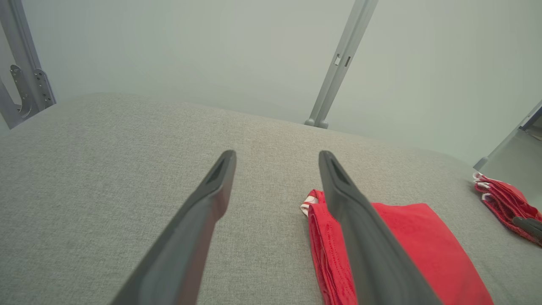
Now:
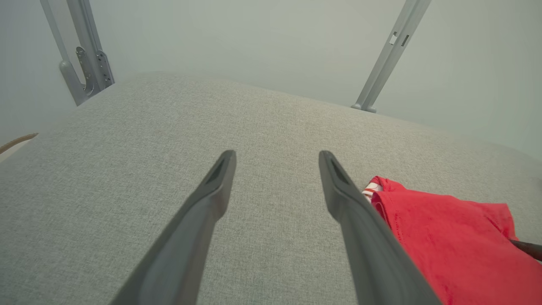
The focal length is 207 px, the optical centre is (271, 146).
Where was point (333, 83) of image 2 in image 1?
[287, 100]
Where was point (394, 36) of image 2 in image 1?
[338, 58]
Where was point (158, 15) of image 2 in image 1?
[104, 33]
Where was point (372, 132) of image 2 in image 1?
[315, 147]
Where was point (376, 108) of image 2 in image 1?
[327, 122]
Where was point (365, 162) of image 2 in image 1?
[306, 176]
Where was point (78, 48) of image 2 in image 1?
[12, 66]
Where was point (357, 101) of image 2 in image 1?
[310, 116]
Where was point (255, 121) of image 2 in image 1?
[200, 142]
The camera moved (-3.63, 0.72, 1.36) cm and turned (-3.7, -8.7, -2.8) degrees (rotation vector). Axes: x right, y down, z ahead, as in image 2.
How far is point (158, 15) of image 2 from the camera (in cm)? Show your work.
Same point in image 1: (104, 33)
Lens distortion: too large to triangulate
Estimated depth ≈ 60.0 cm
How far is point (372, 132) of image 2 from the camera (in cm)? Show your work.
Same point in image 1: (315, 147)
Lens distortion: small
Without the rotation = (315, 147) rotated by (3.7, 8.7, 2.8) degrees = (350, 136)
Shift in x = 350 - 372 = -22 px
Pixels from centre = 350 - 271 = 79 px
Depth = (focal length · move right - pixels from centre · move ahead) / shift = (207 · (-3.63) - 79 · 1.36) / (-22) = (-751.41 - 107.44) / (-22) = -858.85 / (-22) = 39.0 cm
